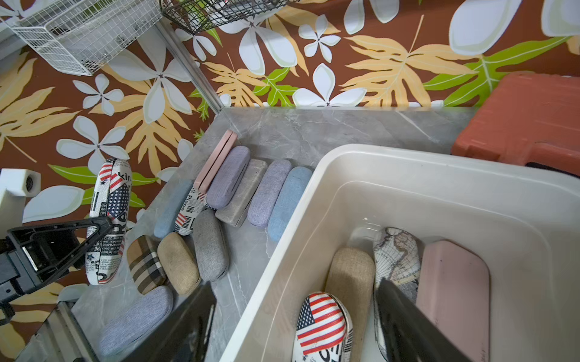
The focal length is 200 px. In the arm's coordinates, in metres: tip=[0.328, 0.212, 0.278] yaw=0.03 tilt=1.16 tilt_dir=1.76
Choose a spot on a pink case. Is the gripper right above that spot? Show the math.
Pink case: at (454, 279)
Going straight down, the gripper lands at: (343, 329)
Offset right in the picture ≈ 0.131 m
Offset up in the picture ≈ 0.047 m
Picture right, in the arm's axes = (cos(yaw), sin(yaw)) = (cos(0.03), sin(0.03)) = (1.000, 0.030)
Picture up, in the arm's axes = (-sin(yaw), cos(yaw)) = (-0.030, 1.000)
Move = offset right × picture right + offset up × picture up = 0.131 × (1.000, 0.030) + 0.047 × (-0.030, 1.000) = (0.130, 0.051) m
Target = tip + move = (0.328, 0.212) + (0.130, 0.051) = (0.458, 0.263) m
Length of the move = √(0.130² + 0.051²) = 0.140 m
Lined up (within 0.02 m)? 0.140 ≥ 0.02, so no
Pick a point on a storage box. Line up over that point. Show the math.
Storage box: at (506, 210)
Going straight down, the gripper lands at: (343, 329)
Offset right in the picture ≈ 0.172 m
Offset up in the picture ≈ 0.082 m
Picture right, in the arm's axes = (cos(yaw), sin(yaw)) = (cos(0.03), sin(0.03)) = (1.000, 0.030)
Picture up, in the arm's axes = (-sin(yaw), cos(yaw)) = (-0.030, 1.000)
Move = offset right × picture right + offset up × picture up = 0.172 × (1.000, 0.030) + 0.082 × (-0.030, 1.000) = (0.170, 0.087) m
Target = tip + move = (0.328, 0.212) + (0.170, 0.087) = (0.498, 0.299) m
Length of the move = √(0.170² + 0.087²) = 0.191 m
Already lined up (within 0.02 m)? 0.191 ≥ 0.02, so no
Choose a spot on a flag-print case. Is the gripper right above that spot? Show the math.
Flag-print case: at (111, 194)
Going straight down, the gripper lands at: (343, 329)
Offset right in the picture ≈ -0.265 m
Offset up in the picture ≈ 0.134 m
Picture right, in the arm's axes = (cos(yaw), sin(yaw)) = (cos(0.03), sin(0.03)) = (1.000, 0.030)
Picture up, in the arm's axes = (-sin(yaw), cos(yaw)) = (-0.030, 1.000)
Move = offset right × picture right + offset up × picture up = -0.265 × (1.000, 0.030) + 0.134 × (-0.030, 1.000) = (-0.269, 0.126) m
Target = tip + move = (0.328, 0.212) + (-0.269, 0.126) = (0.059, 0.338) m
Length of the move = √((-0.269)² + 0.126²) = 0.297 m
Lined up (within 0.02 m)? 0.297 ≥ 0.02, so no
